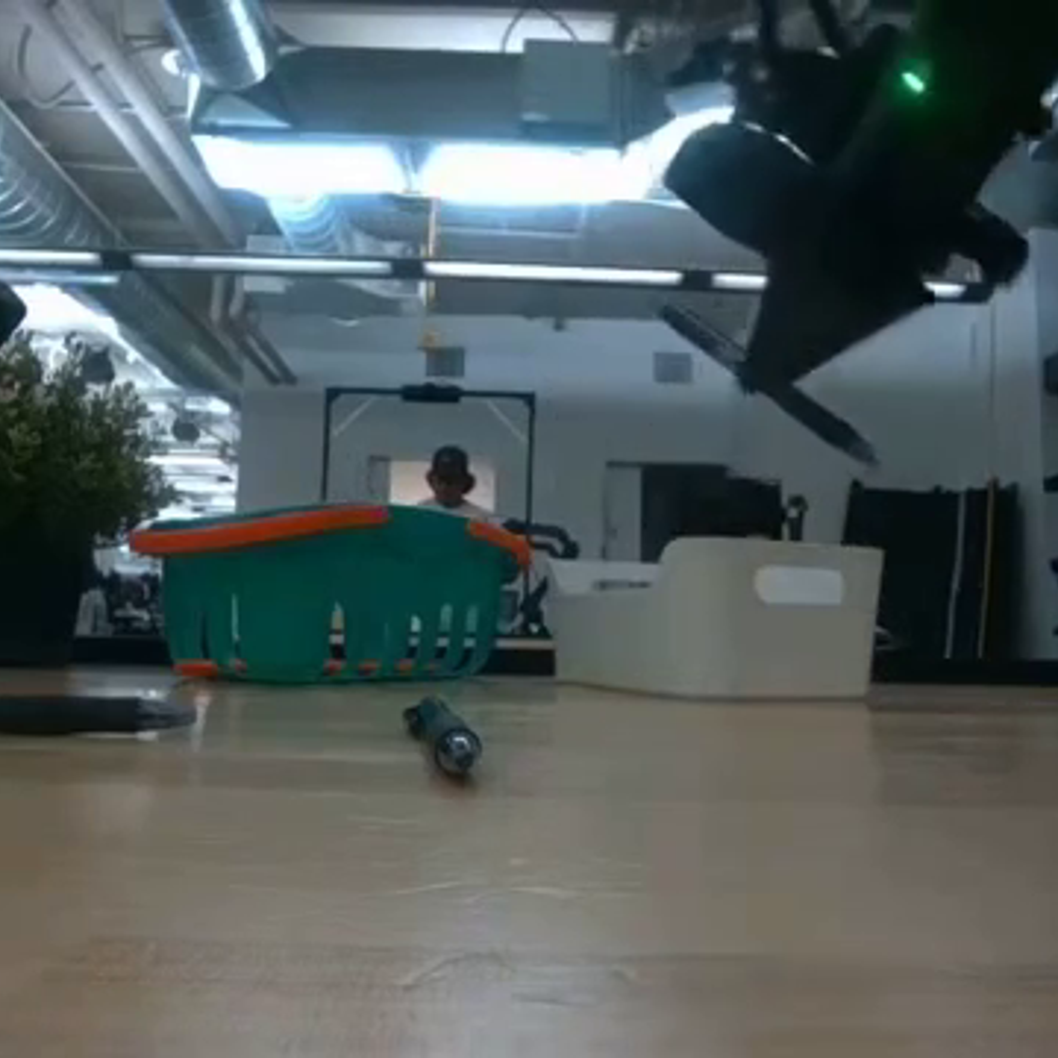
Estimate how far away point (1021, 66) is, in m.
0.315
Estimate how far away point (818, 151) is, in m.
0.361
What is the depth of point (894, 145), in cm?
33.8
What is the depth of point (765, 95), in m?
0.364
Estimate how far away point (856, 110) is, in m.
0.353
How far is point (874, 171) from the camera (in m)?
0.345
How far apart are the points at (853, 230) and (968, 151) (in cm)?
5.5
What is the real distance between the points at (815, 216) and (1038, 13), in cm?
9.6
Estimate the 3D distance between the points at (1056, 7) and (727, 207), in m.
0.118
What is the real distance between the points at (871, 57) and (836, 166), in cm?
3.8
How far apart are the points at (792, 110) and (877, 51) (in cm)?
3.6
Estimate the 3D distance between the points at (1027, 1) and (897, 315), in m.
0.119
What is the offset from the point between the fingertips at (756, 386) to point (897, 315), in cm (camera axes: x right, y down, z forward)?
4.9, -2.4, -3.5
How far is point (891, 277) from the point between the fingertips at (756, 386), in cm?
7.1
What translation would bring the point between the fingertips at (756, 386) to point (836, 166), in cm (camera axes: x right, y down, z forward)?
1.2, -7.2, -7.0
